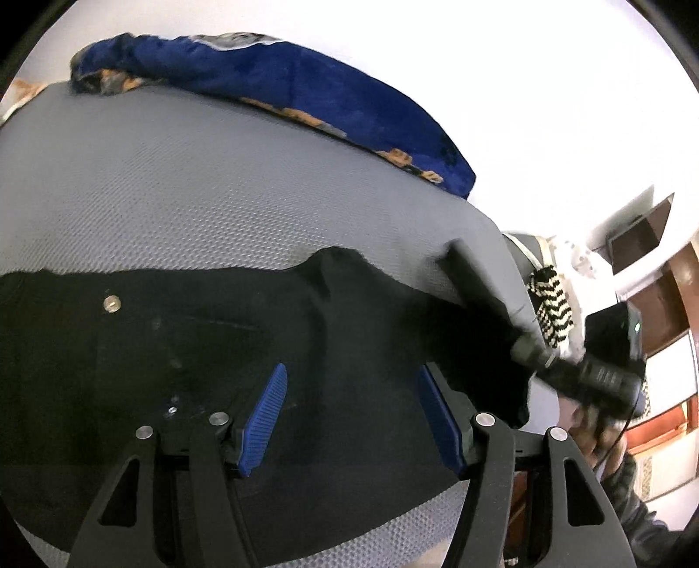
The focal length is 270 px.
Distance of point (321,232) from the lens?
It's roughly 27.3 cm from the lens.
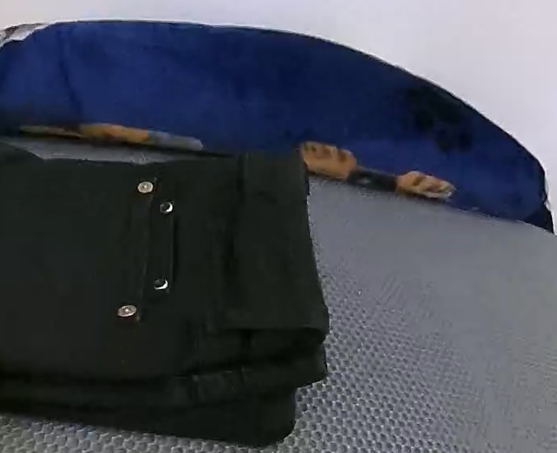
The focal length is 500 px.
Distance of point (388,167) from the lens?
It's roughly 46.8 cm from the lens.
